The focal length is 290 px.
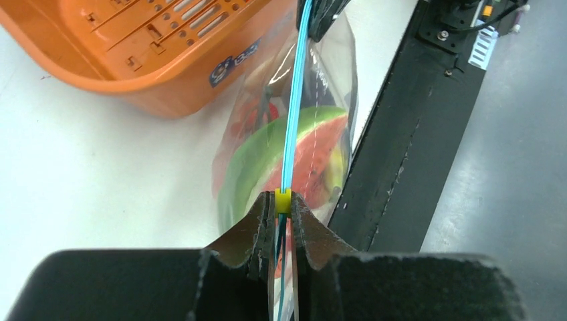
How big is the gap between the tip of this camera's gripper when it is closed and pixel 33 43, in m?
0.222

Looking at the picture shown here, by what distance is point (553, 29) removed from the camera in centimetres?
44.3

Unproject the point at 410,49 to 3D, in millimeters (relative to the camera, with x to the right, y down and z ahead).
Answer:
(184, -170, 419)

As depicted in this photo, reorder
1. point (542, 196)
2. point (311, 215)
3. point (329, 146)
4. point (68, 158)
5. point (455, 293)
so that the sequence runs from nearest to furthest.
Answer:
point (455, 293) → point (311, 215) → point (329, 146) → point (68, 158) → point (542, 196)

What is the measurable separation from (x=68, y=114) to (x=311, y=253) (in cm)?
42.5

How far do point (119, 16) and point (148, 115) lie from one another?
0.131m

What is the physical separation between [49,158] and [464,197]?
560 millimetres

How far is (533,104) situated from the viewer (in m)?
0.428

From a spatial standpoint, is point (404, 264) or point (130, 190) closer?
point (404, 264)

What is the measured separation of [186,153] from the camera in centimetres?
37.8

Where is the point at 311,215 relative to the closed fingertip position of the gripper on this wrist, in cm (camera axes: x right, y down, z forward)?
(1.1, 0.0, -4.1)

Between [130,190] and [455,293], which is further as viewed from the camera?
[130,190]

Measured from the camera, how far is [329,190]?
190 millimetres

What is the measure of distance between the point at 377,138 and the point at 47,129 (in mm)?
438

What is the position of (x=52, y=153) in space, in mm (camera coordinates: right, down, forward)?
(-299, -16, 368)

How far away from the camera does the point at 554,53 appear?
44.0 centimetres

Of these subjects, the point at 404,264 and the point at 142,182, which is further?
the point at 142,182

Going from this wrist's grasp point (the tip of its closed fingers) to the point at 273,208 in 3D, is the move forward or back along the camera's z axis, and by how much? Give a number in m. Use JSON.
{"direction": "back", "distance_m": 0.031}

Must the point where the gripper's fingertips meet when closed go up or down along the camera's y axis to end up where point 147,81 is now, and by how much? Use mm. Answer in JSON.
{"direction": "up", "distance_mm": 81}

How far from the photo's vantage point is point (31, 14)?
28.1cm

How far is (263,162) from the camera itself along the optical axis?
0.172 m

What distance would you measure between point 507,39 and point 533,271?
13.62 inches

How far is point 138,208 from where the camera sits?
14.53 inches

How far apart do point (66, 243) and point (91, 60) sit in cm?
22.8

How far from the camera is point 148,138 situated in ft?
1.233

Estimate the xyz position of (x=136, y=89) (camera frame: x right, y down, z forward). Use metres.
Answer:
(-0.111, -0.056, 0.214)

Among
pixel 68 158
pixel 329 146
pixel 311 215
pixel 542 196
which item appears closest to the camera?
pixel 311 215
